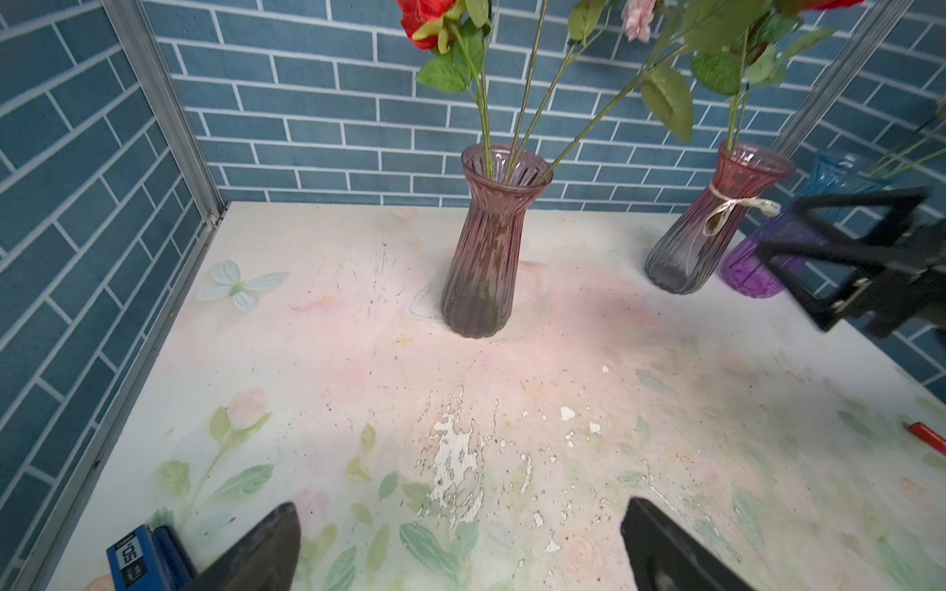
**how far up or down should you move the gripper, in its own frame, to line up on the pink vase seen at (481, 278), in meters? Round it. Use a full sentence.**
The up/down move of the end effector in its own frame that lines it up with the pink vase seen at (481, 278) is 0.05m down.

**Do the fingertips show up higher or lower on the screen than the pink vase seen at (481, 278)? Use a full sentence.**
The fingertips are lower in the 2D image.

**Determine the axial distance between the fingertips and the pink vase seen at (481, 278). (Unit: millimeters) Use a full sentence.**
Counting only the direction the gripper points, the pink vase seen at (481, 278) is ahead of the jaw tips by 324mm.

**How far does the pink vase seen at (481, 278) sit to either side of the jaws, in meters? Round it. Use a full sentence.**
The side offset from the fingertips to the pink vase seen at (481, 278) works out to 0.03m to the right.

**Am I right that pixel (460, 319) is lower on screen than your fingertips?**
No.

